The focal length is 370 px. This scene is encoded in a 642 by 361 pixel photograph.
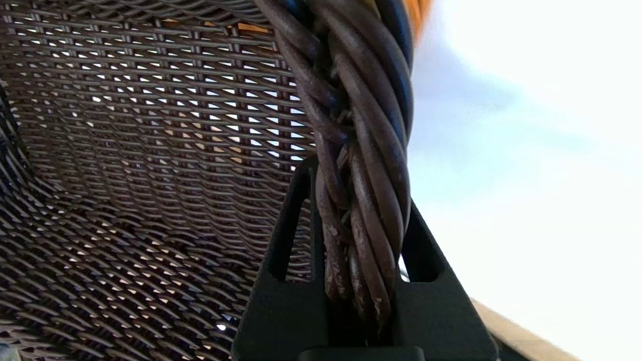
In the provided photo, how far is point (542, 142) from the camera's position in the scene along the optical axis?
309 millimetres

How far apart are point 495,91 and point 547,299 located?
202mm

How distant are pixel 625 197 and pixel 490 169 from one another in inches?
3.90

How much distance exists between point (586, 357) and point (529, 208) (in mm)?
158

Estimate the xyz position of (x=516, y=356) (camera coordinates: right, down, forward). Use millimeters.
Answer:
(202, 182, 384)

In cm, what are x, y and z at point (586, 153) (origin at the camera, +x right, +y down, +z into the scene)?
(21.1, -2.2, 29.9)

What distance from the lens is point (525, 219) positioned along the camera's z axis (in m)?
0.336

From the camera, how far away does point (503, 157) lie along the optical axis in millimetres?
326

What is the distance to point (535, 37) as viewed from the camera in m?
0.287

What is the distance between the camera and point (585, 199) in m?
0.310

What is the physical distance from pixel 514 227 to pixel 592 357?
14.5 cm

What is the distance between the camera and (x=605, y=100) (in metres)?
0.282

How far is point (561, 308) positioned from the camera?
0.349 m

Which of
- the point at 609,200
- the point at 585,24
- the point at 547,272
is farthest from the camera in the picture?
the point at 547,272

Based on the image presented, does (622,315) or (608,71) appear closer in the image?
(608,71)

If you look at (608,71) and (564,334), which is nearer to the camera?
(608,71)

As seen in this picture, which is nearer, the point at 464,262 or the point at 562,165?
the point at 562,165

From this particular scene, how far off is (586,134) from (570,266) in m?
0.121

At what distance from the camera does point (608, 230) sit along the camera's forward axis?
0.311 meters

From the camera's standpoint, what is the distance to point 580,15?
0.272 meters

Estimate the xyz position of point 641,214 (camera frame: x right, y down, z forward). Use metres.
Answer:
(0.252, 0.027, 0.298)

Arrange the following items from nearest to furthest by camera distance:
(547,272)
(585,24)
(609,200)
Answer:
(585,24) < (609,200) < (547,272)
